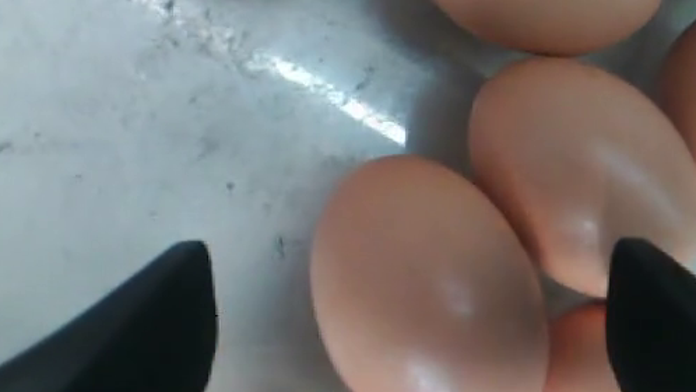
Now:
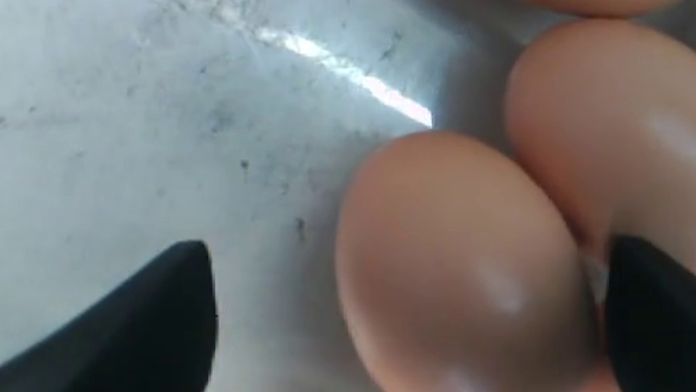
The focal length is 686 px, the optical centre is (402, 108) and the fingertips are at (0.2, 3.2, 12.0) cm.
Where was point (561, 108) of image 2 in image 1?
[516, 136]
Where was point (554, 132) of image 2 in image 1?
[510, 157]
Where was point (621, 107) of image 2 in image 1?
[570, 136]
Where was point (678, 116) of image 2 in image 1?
[623, 145]
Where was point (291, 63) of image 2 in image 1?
[274, 94]
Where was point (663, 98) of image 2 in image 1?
[609, 129]
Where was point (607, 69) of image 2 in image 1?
[557, 102]
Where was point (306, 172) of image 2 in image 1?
[286, 193]
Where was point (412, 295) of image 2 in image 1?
[381, 302]
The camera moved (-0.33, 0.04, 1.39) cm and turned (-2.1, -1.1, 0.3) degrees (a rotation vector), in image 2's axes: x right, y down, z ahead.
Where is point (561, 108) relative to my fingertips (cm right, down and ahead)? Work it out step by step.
In image 1: (516, 136)
Lens distortion: small
Without the rotation = (516, 136) rotated by (2.1, 1.1, -0.3) degrees = (530, 110)
Disparity in x = 530 - 561 = -31 px
Pixels from centre = 530 - 402 = 128 px
Depth = (focal length * move right - pixels from centre * move ahead) / disparity = (686 * (-0.33) - 128 * 1.39) / (-31) = (-226.38 - 177.92) / (-31) = -404.3 / (-31) = 13.0 cm
Right of the camera = (x - centre x) * depth / focal length = (561 - 402) * 13.0 / 686 = 3.0 cm
Down from the camera = (y - centre y) * depth / focal length = (108 - 108) * 13.0 / 686 = 0.0 cm
From the fingertips = (right, down, depth) - fingertips = (3.0, 0.0, 13.0) - (0.2, 3.2, 12.0) = (2.8, -3.2, 1.0) cm
Is that point where the fingertips would close? no
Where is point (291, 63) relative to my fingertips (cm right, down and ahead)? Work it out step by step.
In image 1: (274, 94)
Lens distortion: small
Without the rotation = (274, 94) rotated by (2.1, 1.1, -0.3) degrees = (287, 70)
Disparity in y = 70 - 63 = 7 px, too small to triangulate
Depth ~ 14.1 cm
Right of the camera = (x - centre x) * depth / focal length = (291 - 402) * 14.1 / 686 = -2.3 cm
Down from the camera = (y - centre y) * depth / focal length = (63 - 108) * 14.1 / 686 = -0.9 cm
From the fingertips = (right, down, depth) - fingertips = (-2.3, -0.9, 14.1) - (0.2, 3.2, 12.0) = (-2.5, -4.1, 2.1) cm
Is that point where the fingertips would close? no
